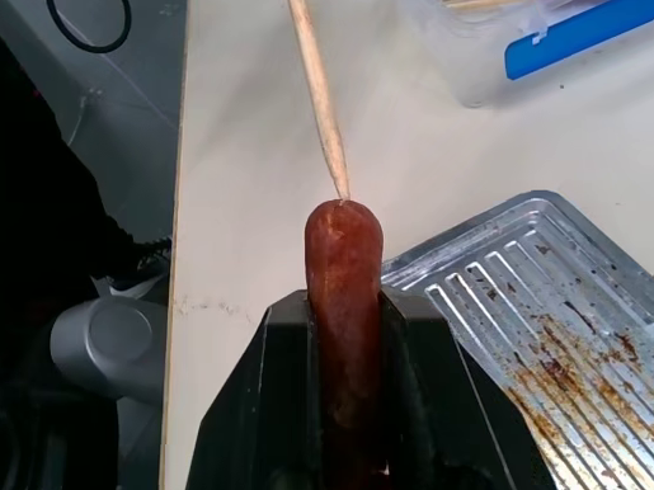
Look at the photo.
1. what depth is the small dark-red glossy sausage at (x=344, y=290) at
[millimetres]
85 mm.
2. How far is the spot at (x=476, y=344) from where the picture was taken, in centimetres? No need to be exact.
23 cm.
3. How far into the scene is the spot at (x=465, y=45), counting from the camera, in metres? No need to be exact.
0.28 m.
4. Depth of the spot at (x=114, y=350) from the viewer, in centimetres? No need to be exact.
41 cm.
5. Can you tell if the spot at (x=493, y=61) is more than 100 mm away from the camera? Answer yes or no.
Yes.
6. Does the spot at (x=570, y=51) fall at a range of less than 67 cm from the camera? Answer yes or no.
Yes.
